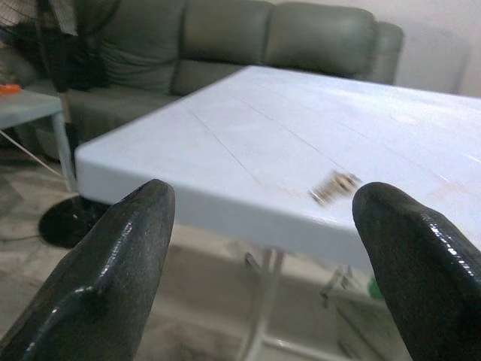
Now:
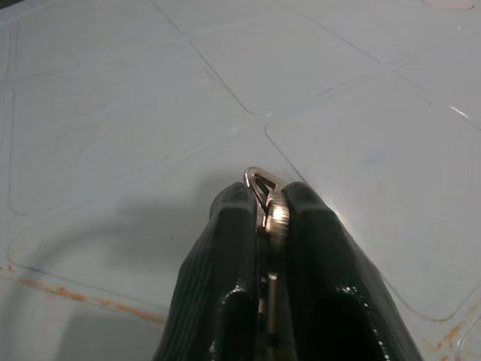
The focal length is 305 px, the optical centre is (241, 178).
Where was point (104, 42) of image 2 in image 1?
[232, 115]
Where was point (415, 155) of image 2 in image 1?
[395, 166]
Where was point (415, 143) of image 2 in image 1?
[395, 163]
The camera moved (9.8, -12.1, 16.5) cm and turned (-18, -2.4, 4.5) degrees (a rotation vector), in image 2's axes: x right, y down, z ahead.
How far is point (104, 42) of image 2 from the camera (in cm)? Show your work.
In image 1: (232, 115)
Lens distortion: small
Without the rotation = (232, 115) rotated by (18, 2.4, -4.5) degrees = (235, 5)
Disparity in x = 235 - 104 = 131 px
Pixels from centre = 235 - 241 = -6 px
Depth = (focal length * move right - pixels from centre * move ahead) / disparity = (305 * 9.8 - (-6) * 16.5) / 131 = (2989 - (-99)) / 131 = 3088 / 131 = 23.6 cm
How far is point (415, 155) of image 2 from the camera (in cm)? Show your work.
In image 1: (395, 166)
Lens distortion: small
Without the rotation = (395, 166) rotated by (18, 2.4, -4.5) degrees = (418, 50)
Disparity in y = 50 - 155 = -105 px
Pixels from centre = 50 - 178 = -128 px
Depth = (focal length * move down - pixels from centre * move ahead) / disparity = (305 * (-12.1) - (-128) * 16.5) / (-105) = (-3690.5 - (-2112)) / (-105) = -1578.5 / (-105) = 15.0 cm
